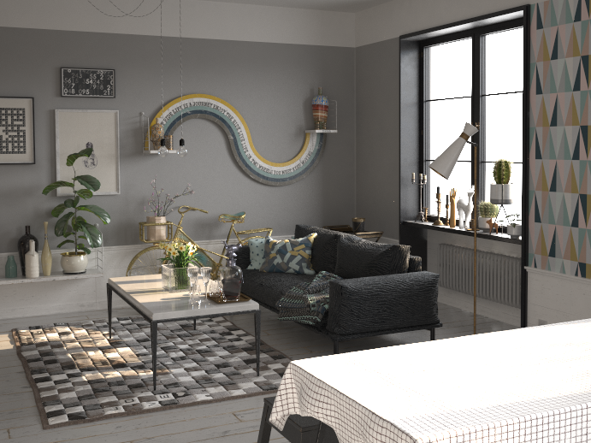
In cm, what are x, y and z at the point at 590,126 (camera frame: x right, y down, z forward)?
(207, -67, 525)

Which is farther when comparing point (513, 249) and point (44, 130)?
point (44, 130)

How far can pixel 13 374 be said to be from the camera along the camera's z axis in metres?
5.27

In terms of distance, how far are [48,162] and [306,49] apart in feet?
9.48

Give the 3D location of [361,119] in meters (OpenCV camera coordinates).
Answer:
(0.72, -1.11, 8.17)

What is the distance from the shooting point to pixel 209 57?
24.8ft

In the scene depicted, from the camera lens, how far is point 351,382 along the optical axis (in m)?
2.46

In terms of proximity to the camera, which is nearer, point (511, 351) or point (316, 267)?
point (511, 351)

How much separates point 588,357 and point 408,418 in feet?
3.09

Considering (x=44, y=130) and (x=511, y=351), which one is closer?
(x=511, y=351)

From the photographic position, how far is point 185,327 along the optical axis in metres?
6.45

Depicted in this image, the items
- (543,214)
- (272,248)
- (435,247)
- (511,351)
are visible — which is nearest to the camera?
(511,351)

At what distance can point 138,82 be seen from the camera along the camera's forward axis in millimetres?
7274

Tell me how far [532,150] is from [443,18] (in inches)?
65.7

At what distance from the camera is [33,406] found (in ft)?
15.1

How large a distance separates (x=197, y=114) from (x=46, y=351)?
9.34 ft

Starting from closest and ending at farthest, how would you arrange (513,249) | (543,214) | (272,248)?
(543,214) < (513,249) < (272,248)

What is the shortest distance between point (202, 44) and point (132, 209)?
70.0 inches

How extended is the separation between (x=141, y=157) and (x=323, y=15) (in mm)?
2493

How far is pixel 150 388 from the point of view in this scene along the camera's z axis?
4856 mm

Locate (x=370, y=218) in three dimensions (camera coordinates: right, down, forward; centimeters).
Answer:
(81, -3, 810)

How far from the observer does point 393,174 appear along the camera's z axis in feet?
25.1

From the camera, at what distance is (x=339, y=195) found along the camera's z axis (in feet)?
27.2
